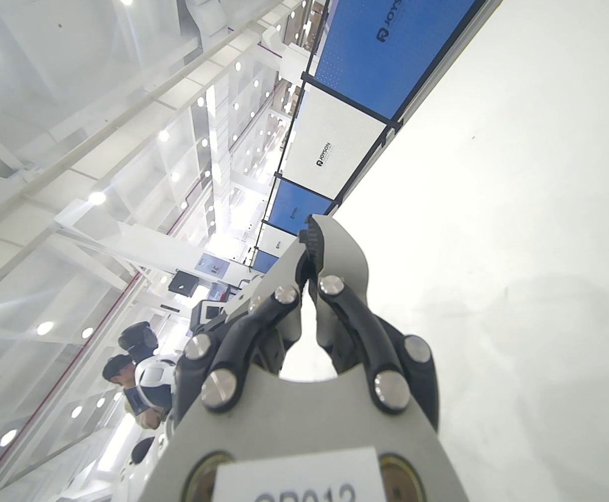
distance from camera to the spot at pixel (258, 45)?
About 23.6 ft
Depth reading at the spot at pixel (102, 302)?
About 21.2 ft
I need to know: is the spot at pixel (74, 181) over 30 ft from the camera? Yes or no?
No
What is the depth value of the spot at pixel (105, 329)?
About 20.0 ft
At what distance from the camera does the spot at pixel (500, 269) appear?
About 0.5 ft
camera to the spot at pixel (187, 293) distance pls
About 17.8 ft
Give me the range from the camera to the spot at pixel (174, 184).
About 22.6 ft
